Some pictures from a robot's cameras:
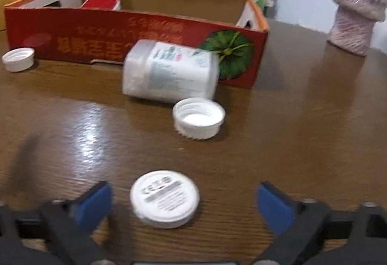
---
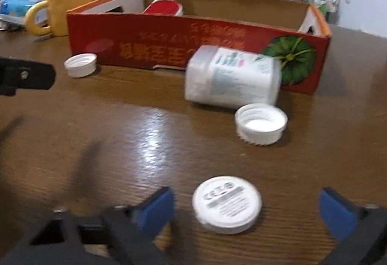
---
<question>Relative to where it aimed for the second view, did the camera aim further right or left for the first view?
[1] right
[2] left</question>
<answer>1</answer>
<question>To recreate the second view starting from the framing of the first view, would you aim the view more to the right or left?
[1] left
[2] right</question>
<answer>1</answer>
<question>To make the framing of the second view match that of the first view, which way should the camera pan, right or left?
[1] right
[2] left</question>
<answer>1</answer>
